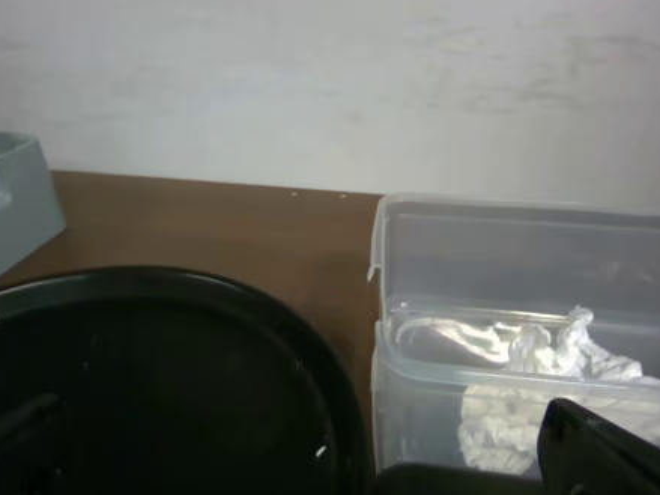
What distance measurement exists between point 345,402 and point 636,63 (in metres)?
0.468

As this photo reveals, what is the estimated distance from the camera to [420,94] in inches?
22.17

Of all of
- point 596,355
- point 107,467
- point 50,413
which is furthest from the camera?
point 596,355

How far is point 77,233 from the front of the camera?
52.1 cm

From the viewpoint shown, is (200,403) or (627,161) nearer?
(200,403)

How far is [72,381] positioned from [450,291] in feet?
0.957

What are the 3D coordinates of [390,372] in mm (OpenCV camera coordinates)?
(26, 54, 214)

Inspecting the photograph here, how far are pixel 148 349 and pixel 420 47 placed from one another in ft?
1.374

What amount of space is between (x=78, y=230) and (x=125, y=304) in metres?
0.176

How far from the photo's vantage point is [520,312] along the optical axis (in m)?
0.405

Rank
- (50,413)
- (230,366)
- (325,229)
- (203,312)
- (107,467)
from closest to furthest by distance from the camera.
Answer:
1. (50,413)
2. (107,467)
3. (230,366)
4. (203,312)
5. (325,229)

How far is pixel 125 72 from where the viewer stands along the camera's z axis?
0.600 metres

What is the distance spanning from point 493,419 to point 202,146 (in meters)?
0.523

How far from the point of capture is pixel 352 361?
363 millimetres

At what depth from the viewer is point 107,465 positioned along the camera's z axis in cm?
27.4

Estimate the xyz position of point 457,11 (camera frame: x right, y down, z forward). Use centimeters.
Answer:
(13.4, -24.8, 51.6)

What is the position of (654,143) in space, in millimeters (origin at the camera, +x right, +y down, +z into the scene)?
(358, -115, 553)

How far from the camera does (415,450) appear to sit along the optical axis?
24.5cm

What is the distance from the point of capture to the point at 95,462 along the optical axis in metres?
0.274

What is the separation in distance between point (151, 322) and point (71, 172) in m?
0.414

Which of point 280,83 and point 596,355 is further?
point 280,83

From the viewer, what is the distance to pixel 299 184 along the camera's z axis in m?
0.642

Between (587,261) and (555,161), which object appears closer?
(587,261)
